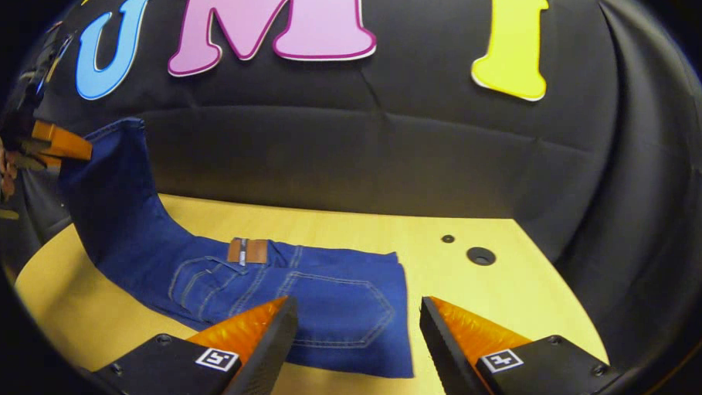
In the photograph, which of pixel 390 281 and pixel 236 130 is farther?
pixel 236 130

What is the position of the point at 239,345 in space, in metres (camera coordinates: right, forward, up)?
(-0.049, 0.081, -0.073)

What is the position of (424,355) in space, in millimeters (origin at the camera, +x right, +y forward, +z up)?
(77, 205, -191)

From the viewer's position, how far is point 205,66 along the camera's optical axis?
29.3 cm

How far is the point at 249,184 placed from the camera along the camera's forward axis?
18.91 inches

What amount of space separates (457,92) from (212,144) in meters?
0.438

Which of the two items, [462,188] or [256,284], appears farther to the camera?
[462,188]

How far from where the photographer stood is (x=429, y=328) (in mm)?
117

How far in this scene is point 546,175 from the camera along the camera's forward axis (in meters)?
0.391

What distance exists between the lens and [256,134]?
0.389 m

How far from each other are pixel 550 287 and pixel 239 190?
0.623 meters

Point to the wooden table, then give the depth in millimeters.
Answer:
(515, 311), 243 millimeters

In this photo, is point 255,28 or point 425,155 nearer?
point 255,28

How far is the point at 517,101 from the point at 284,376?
528 millimetres

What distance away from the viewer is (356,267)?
316 millimetres

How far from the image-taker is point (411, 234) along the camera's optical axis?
1.454 feet

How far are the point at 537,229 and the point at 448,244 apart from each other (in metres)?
0.280

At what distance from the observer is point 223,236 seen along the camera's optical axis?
421mm
